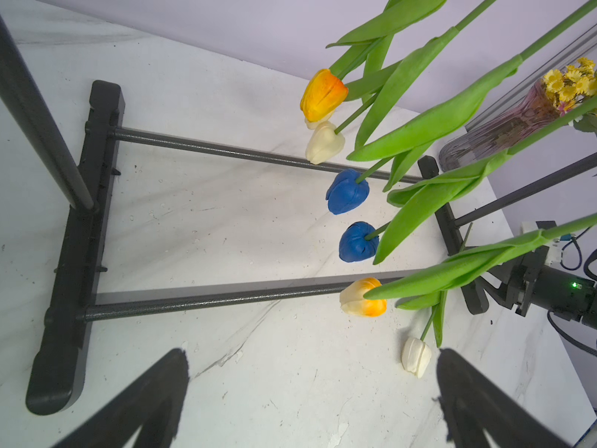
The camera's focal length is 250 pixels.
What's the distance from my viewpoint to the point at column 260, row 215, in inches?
I'd estimate 13.9 inches.
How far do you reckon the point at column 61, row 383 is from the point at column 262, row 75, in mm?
roughly 456 millimetres
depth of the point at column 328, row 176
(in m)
I'd estimate 0.428 metres.
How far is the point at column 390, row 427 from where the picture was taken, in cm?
I'd say 31.5 centimetres.
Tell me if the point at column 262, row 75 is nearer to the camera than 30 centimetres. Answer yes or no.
No.
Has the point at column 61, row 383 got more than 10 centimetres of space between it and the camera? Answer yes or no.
Yes.
